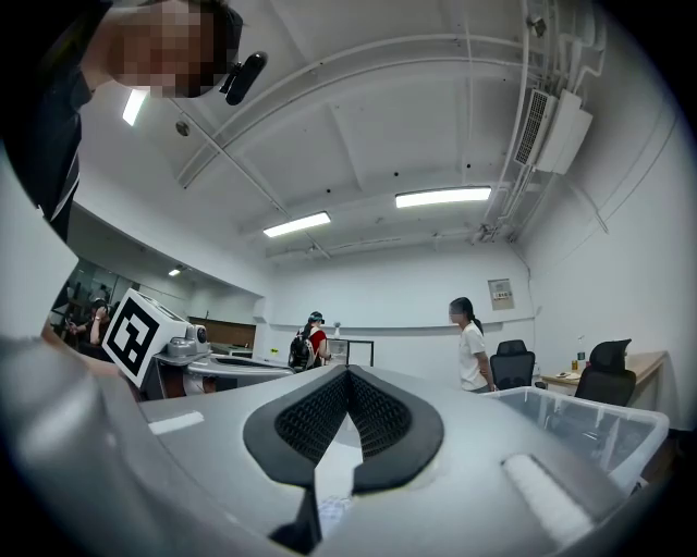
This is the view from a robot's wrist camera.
Could you estimate how far point x=253, y=322 is from the camera?
(1) 4.0 m
(2) 7.0 m
(1) 4.0 m
What is the distance between the camera and point x=476, y=274?
(1) 2.5 m
(2) 1.7 m
(1) 2.5 m
please estimate depth for point x=436, y=298
(1) 0.6 m
(2) 2.6 m
(3) 1.2 m
(2) 2.6 m
depth from camera for point x=306, y=164
(1) 2.0 m
(2) 1.3 m
(1) 2.0 m
What's the z-distance of point x=383, y=279 from the camera?
(1) 3.1 m
(2) 6.3 m
(1) 3.1 m
